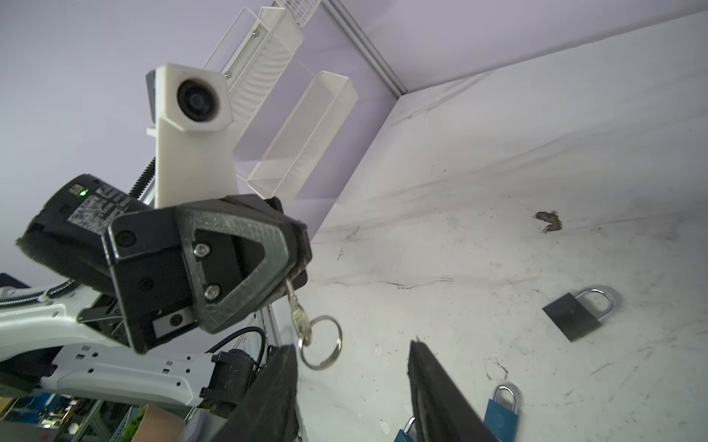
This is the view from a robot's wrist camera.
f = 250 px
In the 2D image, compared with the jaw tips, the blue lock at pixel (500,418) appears lower.
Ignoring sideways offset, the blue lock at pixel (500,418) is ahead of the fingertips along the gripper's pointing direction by 2.5 inches.
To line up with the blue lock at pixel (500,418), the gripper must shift right.
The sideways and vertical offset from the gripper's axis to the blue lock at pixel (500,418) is 5.6 inches to the right and 6.9 inches down.
